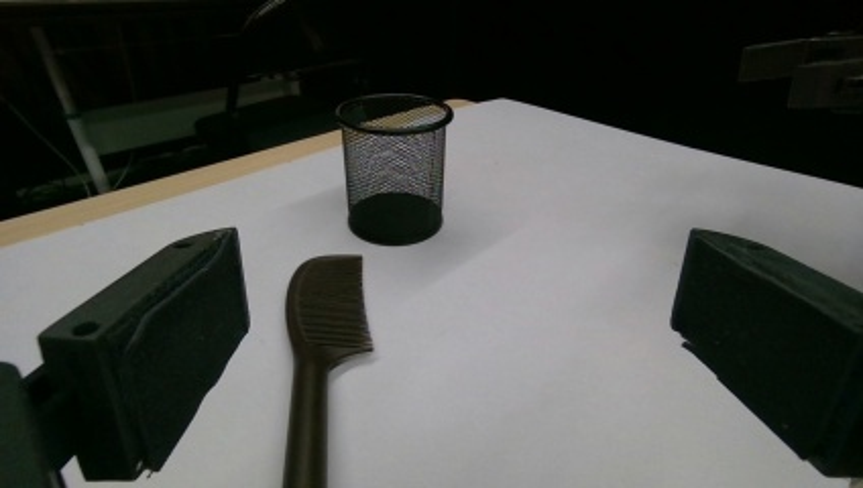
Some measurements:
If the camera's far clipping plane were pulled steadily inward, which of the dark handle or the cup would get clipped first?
the cup

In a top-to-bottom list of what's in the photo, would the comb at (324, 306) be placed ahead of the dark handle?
yes

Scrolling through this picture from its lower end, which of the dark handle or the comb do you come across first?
the dark handle

